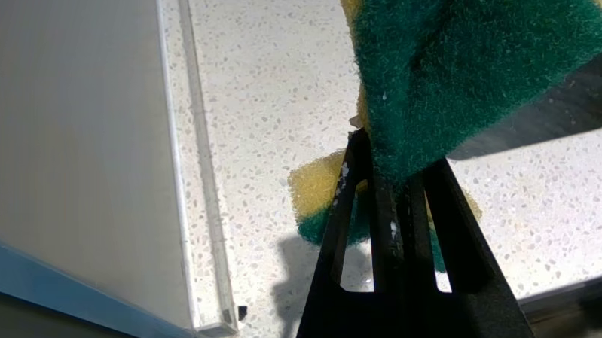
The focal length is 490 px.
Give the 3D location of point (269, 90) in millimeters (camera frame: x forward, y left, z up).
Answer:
(367, 22, 58)

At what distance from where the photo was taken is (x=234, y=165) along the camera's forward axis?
0.346m

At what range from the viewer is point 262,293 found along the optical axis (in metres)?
0.308

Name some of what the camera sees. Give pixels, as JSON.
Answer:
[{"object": "clamped sponge", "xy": [460, 27]}]

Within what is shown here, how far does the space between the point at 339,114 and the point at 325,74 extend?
0.036 m

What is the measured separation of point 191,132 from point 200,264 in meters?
0.084

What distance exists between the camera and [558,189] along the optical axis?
0.323 metres

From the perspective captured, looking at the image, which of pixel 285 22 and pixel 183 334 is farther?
pixel 285 22

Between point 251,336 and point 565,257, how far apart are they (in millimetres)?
206

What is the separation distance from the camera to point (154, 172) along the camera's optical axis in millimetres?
249

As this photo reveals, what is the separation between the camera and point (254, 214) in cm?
33.0

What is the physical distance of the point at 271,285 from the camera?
31.0cm

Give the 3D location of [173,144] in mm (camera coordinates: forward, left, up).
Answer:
(301, 75, 15)

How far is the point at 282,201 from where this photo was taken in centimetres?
33.3

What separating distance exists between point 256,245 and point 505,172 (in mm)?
177

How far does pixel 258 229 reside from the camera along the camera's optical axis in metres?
0.326
